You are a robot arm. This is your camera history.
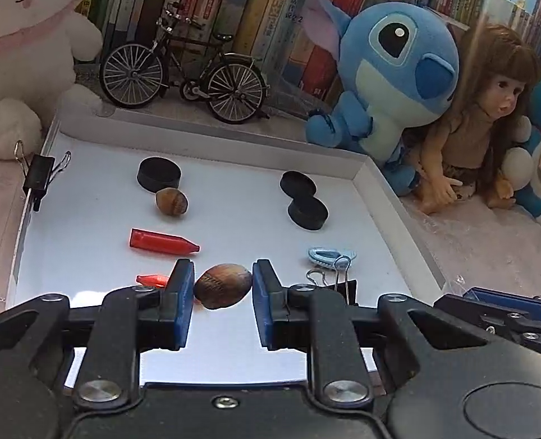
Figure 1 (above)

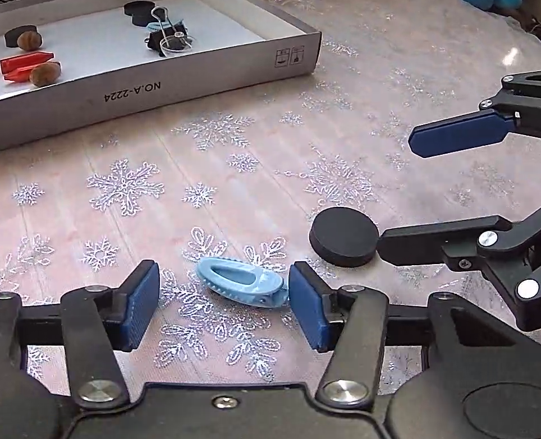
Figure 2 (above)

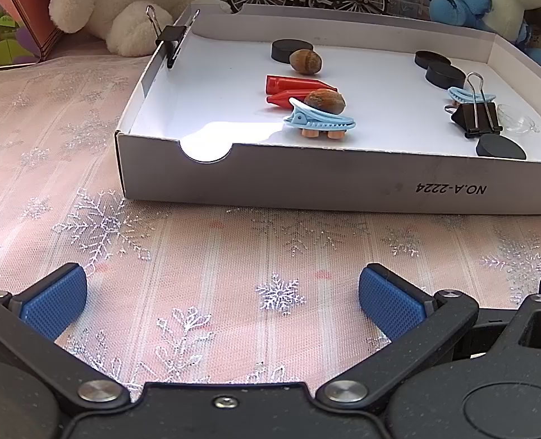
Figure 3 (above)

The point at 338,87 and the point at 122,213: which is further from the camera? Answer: the point at 338,87
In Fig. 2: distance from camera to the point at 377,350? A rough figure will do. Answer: ~8 cm
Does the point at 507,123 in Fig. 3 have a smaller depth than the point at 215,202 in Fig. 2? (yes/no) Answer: no
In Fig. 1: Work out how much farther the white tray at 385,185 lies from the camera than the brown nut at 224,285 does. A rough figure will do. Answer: ~24 cm
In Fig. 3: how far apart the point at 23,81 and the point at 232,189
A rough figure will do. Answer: ~21 cm
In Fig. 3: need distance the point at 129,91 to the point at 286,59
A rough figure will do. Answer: ~12 cm
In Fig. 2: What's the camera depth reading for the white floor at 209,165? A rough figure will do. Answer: ~23 cm
